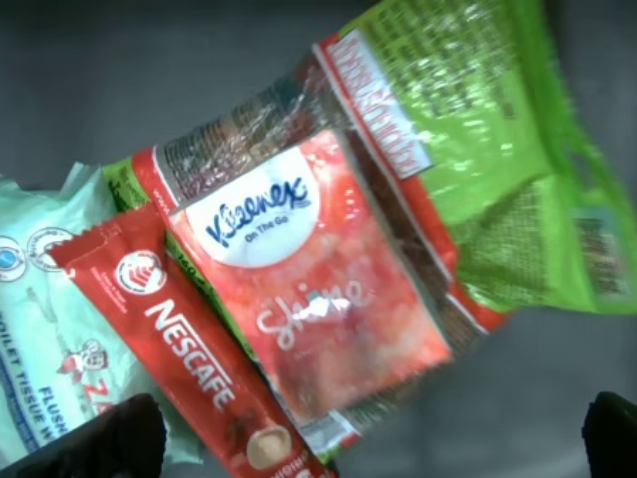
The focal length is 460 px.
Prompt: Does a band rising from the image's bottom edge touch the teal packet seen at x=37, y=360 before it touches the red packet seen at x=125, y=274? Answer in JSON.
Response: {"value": "yes"}

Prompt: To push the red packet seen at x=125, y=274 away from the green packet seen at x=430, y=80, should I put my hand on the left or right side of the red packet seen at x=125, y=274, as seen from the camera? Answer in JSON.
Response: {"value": "right"}

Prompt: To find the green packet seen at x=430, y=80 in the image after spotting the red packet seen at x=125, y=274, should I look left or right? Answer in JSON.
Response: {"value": "right"}

